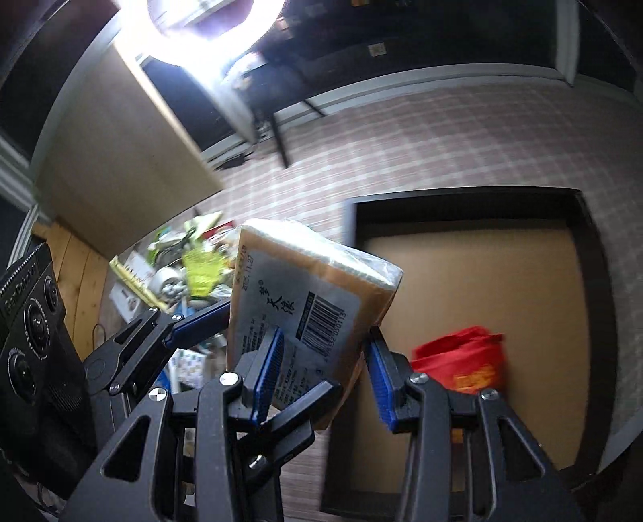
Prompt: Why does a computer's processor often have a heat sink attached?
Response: It draws heat away from the processor so that it doesn't overheat.

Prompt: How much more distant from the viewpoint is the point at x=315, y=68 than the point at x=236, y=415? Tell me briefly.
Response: The difference in camera distance, the point at x=315, y=68 minus the point at x=236, y=415, is 11.1 inches.

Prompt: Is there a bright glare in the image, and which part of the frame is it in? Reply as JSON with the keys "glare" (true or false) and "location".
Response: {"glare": true, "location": "top left"}

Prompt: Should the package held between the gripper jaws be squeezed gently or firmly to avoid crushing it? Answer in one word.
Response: Gently

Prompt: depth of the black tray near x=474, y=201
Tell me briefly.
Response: Looking through the camera, the black tray near x=474, y=201 is about 9.1 inches away.

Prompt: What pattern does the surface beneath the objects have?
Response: A checked or plaid pattern

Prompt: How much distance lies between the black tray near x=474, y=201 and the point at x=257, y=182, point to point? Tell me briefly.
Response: As the crow flies, the black tray near x=474, y=201 to the point at x=257, y=182 is 13.9 inches.

